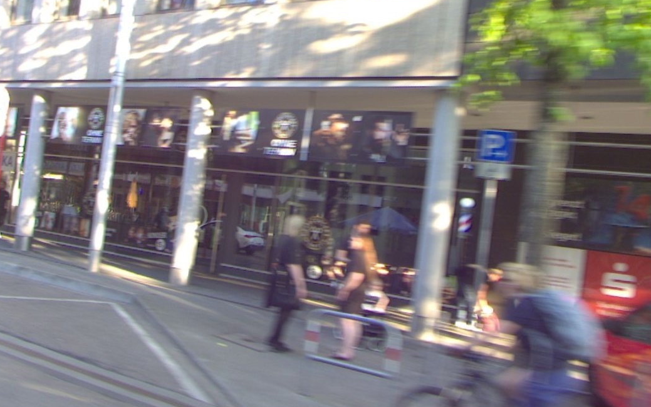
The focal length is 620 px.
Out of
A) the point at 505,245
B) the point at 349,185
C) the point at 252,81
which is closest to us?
the point at 252,81

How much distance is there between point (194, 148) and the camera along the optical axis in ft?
40.3

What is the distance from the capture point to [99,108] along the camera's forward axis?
53.4 ft

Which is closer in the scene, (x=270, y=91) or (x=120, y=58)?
(x=270, y=91)

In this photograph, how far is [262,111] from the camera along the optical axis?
45.3 ft

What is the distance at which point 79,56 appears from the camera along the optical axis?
1374cm

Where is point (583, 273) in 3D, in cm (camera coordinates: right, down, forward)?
(472, 125, 1162)

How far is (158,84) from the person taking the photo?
12632 mm

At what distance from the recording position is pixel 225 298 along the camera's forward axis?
11.4 m

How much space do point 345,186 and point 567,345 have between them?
1294cm

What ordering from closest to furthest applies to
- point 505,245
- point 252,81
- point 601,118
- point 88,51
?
point 601,118
point 252,81
point 505,245
point 88,51

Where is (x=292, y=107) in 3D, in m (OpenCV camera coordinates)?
(-0.69, -1.91, 12.90)

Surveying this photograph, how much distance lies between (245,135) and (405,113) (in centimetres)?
323

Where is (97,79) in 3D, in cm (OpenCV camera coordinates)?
(-504, -261, 1345)

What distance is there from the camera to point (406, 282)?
43.9 ft

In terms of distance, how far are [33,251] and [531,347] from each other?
14301 mm

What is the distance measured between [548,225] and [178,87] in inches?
349

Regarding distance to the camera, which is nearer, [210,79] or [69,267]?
[210,79]

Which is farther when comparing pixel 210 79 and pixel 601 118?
pixel 210 79

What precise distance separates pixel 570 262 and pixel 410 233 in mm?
5978

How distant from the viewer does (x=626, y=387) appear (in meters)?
6.11

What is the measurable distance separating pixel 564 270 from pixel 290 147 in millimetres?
5584

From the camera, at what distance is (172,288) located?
11762 millimetres
